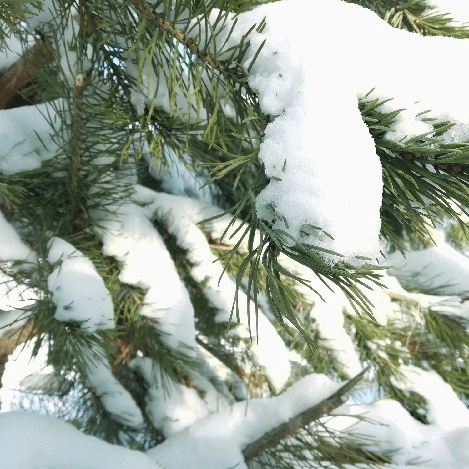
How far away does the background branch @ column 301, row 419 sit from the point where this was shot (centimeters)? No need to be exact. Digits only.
47
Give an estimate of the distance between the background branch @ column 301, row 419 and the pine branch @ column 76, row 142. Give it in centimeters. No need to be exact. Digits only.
35
